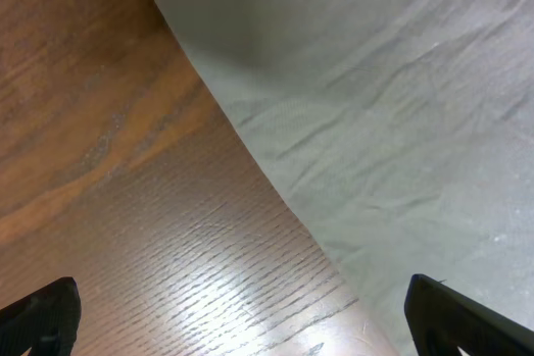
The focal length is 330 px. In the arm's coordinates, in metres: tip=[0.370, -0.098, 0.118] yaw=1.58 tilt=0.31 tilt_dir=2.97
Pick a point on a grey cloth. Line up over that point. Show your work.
Grey cloth: pixel (393, 98)
Going straight down, the gripper lands at: (230, 212)
Offset right in the image ≈ 0.094 m
Offset up in the image ≈ 0.071 m
Image right, in the arm's axes = (cos(yaw), sin(yaw)) = (cos(1.58), sin(1.58)) = (-0.009, 1.000)
Image up, in the arm's axes = (-sin(yaw), cos(yaw)) = (-1.000, -0.009)
Move = offset right × image right + offset up × image up = 0.094 × (-0.009, 1.000) + 0.071 × (-1.000, -0.009) = (-0.072, 0.093) m
Goal = tip + move = (0.370, -0.098) + (-0.072, 0.093) = (0.298, -0.005) m
Length of the move = √((-0.072)² + 0.093²) = 0.118 m
Lined up before moving (within 0.02 m)? 0.118 ≥ 0.02, so no
